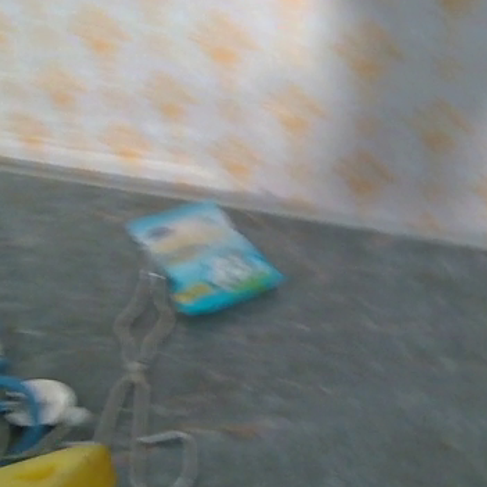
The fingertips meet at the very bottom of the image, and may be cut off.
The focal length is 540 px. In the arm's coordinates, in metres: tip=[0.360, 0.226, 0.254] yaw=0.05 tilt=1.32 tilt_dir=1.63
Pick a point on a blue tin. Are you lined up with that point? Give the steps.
Blue tin: at (204, 260)
Spot straight below the gripper: below the picture
Offset right in the picture ~ -0.115 m
Offset up in the picture ~ 0.333 m
Picture right, in the arm's axes = (cos(yaw), sin(yaw)) = (cos(0.05), sin(0.05)) = (0.999, 0.050)
Picture up, in the arm's axes = (-sin(yaw), cos(yaw)) = (-0.050, 0.999)
Move = offset right * picture right + offset up * picture up = -0.115 * (0.999, 0.050) + 0.333 * (-0.050, 0.999) = (-0.132, 0.327) m
Goal = tip + move = (0.360, 0.226) + (-0.132, 0.327) = (0.228, 0.553) m
Distance to move = sqrt((-0.132)**2 + 0.327**2) = 0.353 m
Lined up (within 0.02 m)? 0.353 >= 0.02, so no
